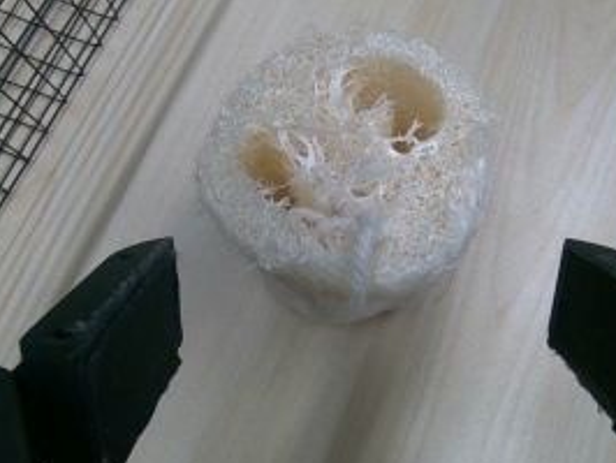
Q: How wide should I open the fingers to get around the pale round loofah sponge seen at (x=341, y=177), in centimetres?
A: 5.7 cm
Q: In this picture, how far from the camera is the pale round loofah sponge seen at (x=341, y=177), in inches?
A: 3.9 in
